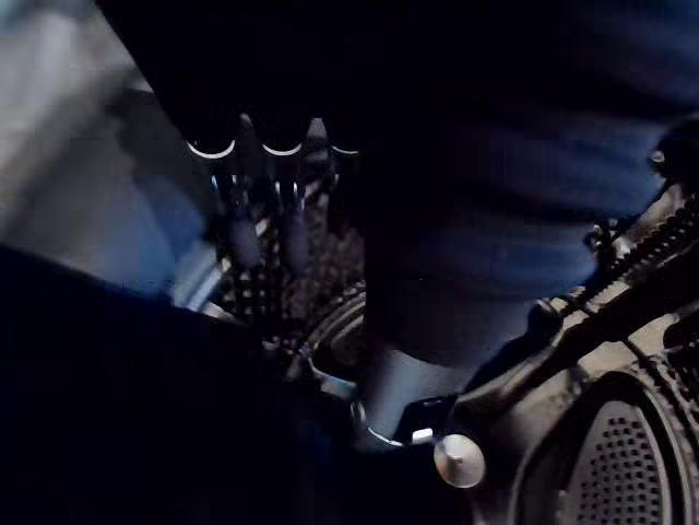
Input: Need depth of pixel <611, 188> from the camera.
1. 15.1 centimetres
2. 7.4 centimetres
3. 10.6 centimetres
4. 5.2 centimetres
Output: 4
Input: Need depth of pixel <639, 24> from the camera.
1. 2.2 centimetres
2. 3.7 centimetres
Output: 2
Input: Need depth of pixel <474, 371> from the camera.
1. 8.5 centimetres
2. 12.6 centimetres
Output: 2
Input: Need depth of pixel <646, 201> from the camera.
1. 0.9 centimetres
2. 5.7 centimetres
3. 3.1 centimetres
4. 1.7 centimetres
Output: 2
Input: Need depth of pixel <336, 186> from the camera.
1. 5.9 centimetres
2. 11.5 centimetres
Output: 2
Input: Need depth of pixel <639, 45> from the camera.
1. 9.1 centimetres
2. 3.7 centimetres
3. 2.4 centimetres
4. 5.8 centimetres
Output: 2
